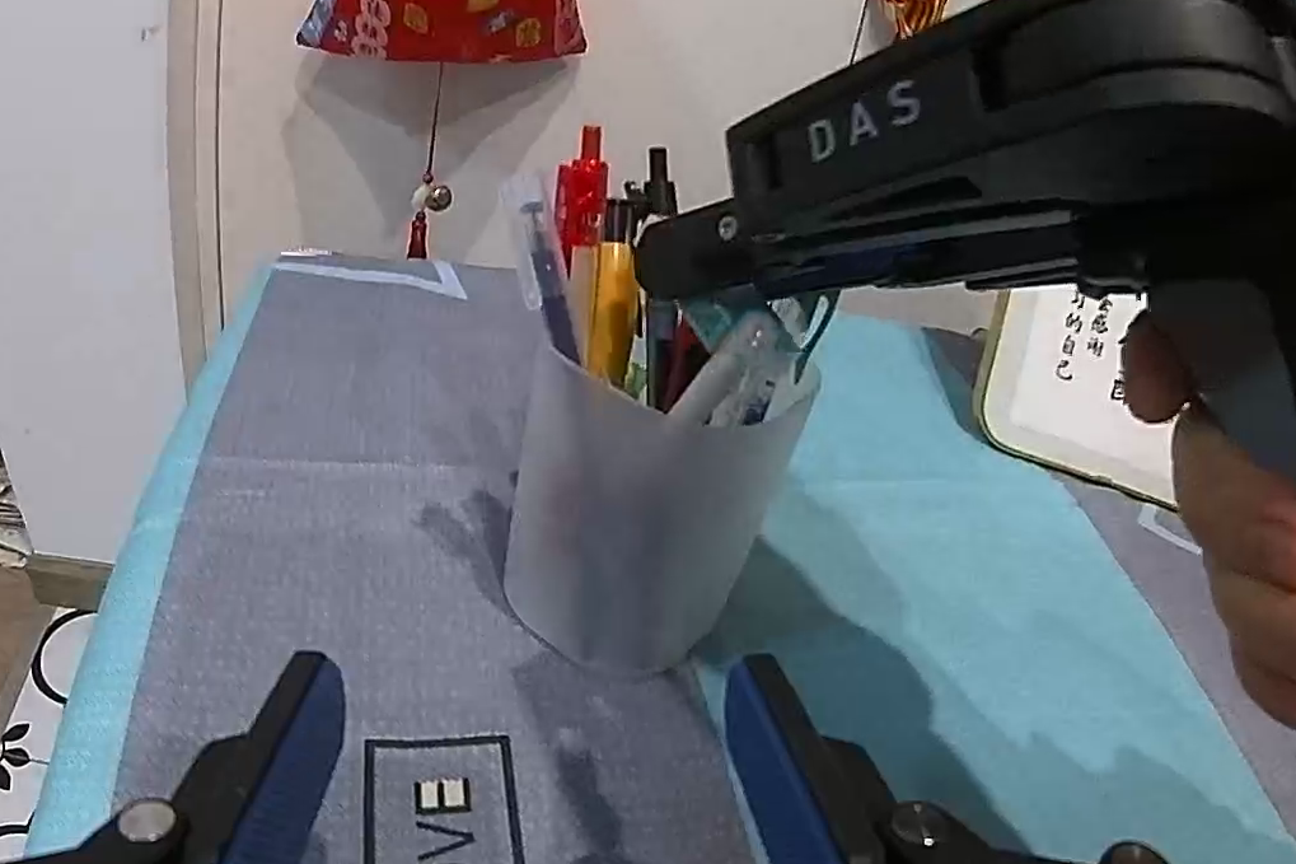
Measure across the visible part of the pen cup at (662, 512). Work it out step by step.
Physical size ≈ 6.9 cm
Endpoints: (516, 489), (759, 528)
Size in pixels = √((759 - 516)² + (528 - 489)²) = 246 px
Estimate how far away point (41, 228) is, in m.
0.54
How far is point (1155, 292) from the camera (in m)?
0.09
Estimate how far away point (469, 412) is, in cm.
32.8
